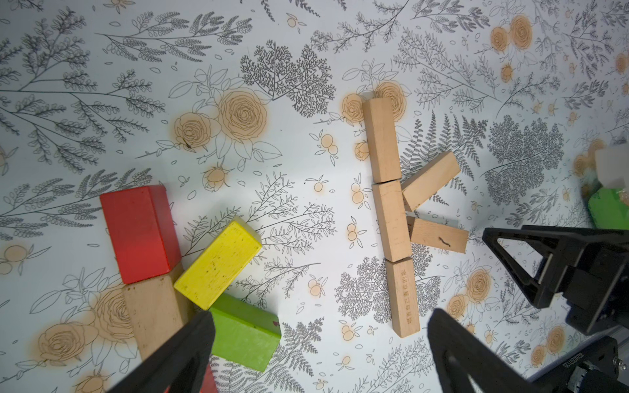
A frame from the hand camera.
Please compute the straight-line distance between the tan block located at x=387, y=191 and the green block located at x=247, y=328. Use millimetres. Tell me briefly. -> approx 164 millimeters
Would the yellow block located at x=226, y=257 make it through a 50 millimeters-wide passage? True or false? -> true
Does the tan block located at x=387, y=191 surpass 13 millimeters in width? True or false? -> true
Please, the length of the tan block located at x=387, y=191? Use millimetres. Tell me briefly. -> 76 millimeters, roughly.
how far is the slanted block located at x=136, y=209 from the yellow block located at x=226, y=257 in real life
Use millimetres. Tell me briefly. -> approx 65 millimeters
